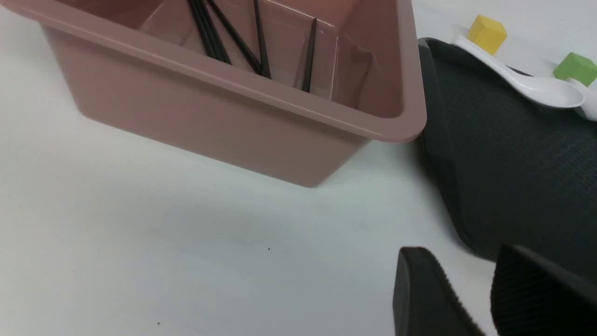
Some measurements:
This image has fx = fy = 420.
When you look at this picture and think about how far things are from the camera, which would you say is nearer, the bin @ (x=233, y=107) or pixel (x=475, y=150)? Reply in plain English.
Should be the bin @ (x=233, y=107).
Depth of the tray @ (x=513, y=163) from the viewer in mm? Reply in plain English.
I'd estimate 388 millimetres.
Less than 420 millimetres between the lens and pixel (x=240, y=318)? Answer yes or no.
Yes.
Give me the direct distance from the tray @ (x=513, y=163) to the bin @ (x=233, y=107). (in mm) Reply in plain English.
Looks like 283 millimetres.
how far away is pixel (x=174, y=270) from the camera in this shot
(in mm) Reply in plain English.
Looks like 226 millimetres.
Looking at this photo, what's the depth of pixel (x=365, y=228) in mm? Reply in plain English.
Pixel (x=365, y=228) sits about 293 millimetres away.
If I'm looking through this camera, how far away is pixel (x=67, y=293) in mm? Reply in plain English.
Looks like 200 millimetres.
